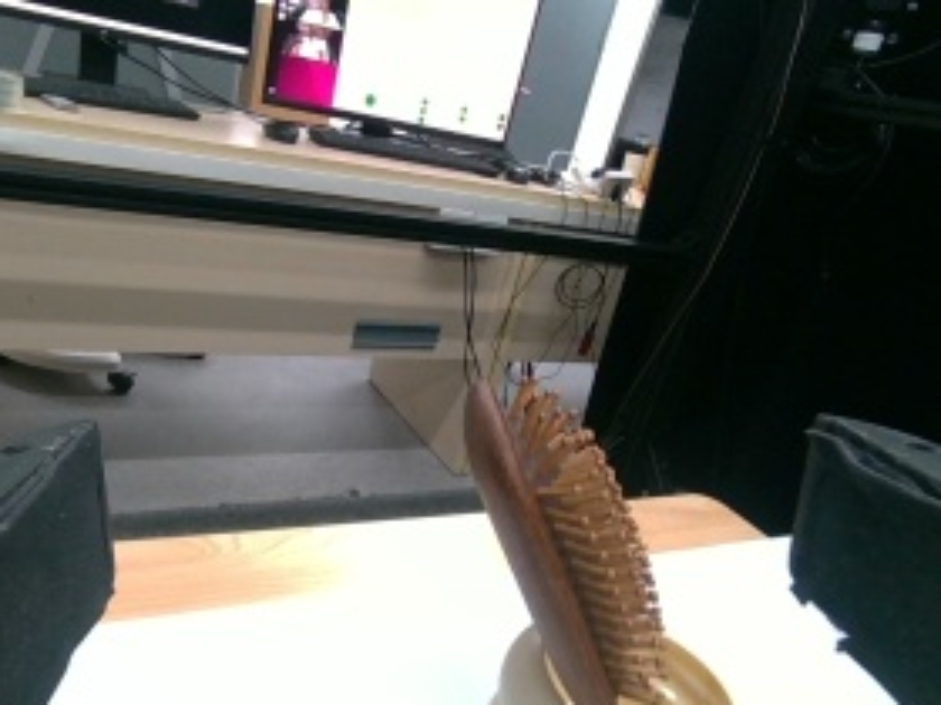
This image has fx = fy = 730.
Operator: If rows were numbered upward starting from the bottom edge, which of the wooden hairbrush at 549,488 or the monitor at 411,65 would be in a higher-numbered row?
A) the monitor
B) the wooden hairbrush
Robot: A
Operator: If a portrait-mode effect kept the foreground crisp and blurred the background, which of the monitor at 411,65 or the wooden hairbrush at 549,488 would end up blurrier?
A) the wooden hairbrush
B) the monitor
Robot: B
